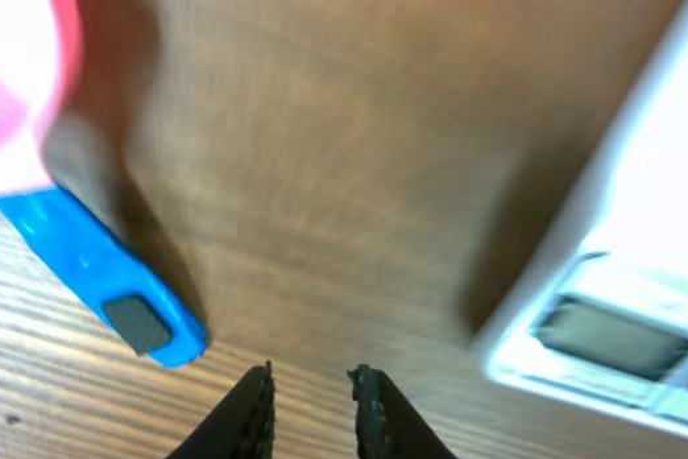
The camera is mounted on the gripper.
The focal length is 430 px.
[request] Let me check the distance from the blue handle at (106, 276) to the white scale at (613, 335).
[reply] 0.175 m.
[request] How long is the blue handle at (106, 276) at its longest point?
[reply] 0.077 m.
